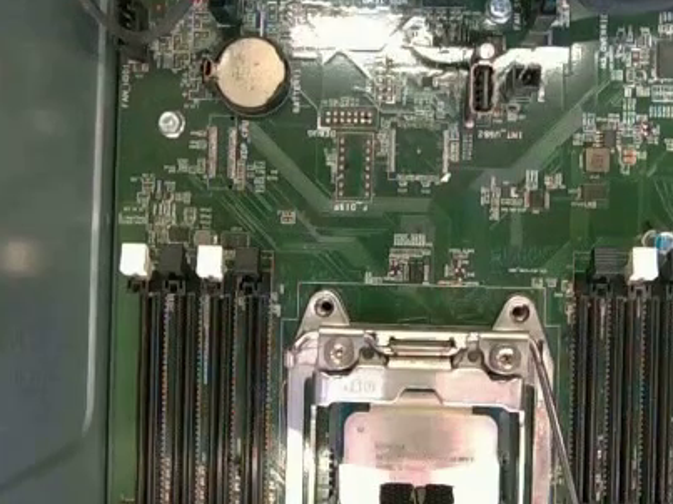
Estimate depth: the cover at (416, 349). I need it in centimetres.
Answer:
Looks like 18.4 cm.
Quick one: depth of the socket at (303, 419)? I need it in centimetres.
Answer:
Around 18.9 cm.
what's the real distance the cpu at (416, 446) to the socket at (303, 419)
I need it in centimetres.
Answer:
3.3 cm or so.
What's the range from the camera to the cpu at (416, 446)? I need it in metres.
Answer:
The cpu at (416, 446) sits about 0.181 m away.
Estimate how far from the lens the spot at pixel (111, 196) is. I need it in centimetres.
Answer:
It's 19.8 cm away.
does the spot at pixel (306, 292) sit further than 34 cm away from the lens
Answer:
No.
